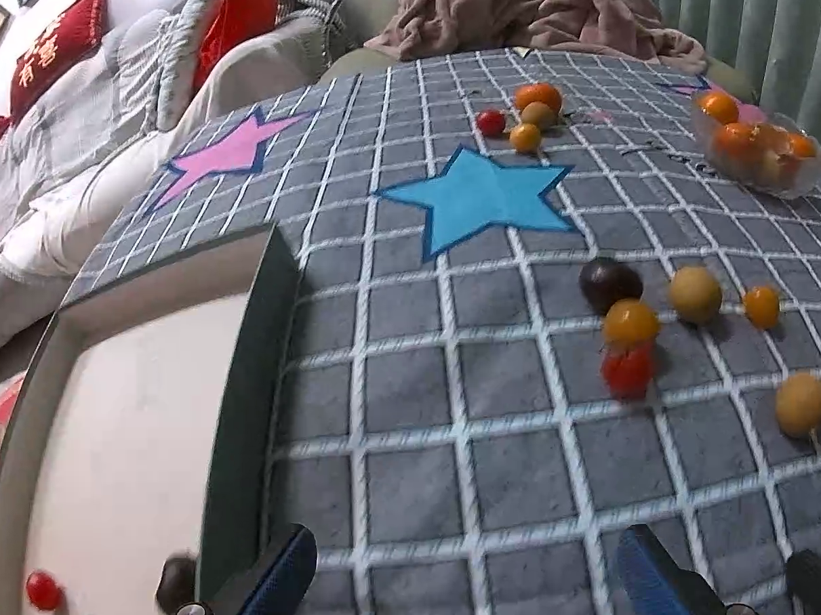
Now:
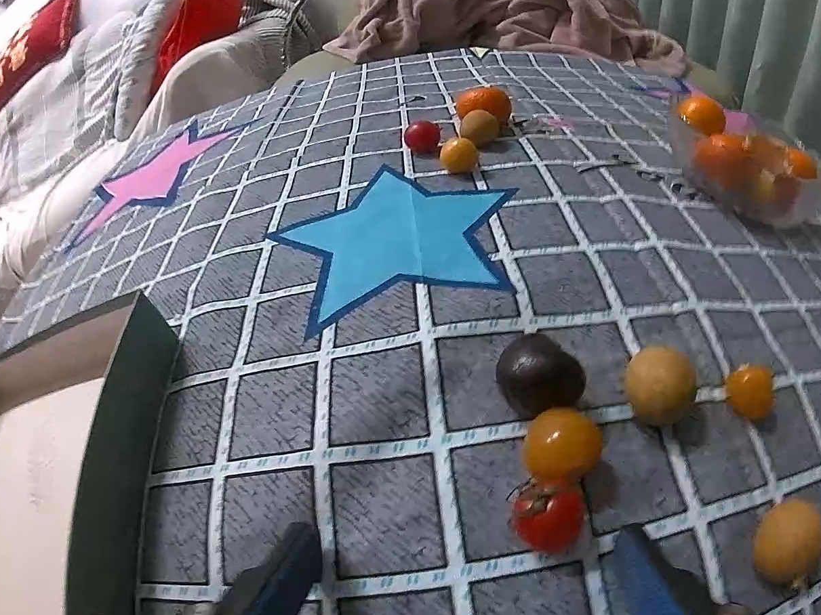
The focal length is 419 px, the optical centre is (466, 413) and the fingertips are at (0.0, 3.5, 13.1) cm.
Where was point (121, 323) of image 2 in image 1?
[261, 244]
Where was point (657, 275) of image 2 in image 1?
[687, 229]
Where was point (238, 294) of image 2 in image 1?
[354, 234]
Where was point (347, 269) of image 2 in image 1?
[448, 217]
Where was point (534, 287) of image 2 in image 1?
[597, 232]
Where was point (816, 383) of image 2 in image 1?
[817, 311]
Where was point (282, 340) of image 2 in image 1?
[402, 264]
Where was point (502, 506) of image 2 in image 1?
[591, 369]
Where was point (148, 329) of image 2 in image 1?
[282, 252]
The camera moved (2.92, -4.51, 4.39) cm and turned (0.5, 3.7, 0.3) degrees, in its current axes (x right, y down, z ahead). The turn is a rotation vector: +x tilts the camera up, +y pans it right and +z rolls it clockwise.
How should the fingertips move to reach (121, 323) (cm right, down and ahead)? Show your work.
In image 1: (261, 244)
Lens distortion: too large to triangulate
Depth ≈ 14.1 cm
Right of the camera ≈ -16.0 cm
Down from the camera ≈ -4.2 cm
Offset = (right, down, depth) - fingertips = (-16.0, -4.2, 14.1) - (0.0, 3.5, 13.1) = (-16.0, -7.7, 1.0) cm
Between the fingers? no
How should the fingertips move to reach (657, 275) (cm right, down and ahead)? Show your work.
In image 1: (687, 229)
Lens distortion: too large to triangulate
Depth ≈ 17.2 cm
Right of the camera ≈ 8.8 cm
Down from the camera ≈ -6.4 cm
Offset = (right, down, depth) - fingertips = (8.8, -6.4, 17.2) - (0.0, 3.5, 13.1) = (8.8, -9.9, 4.1) cm
Between the fingers? no
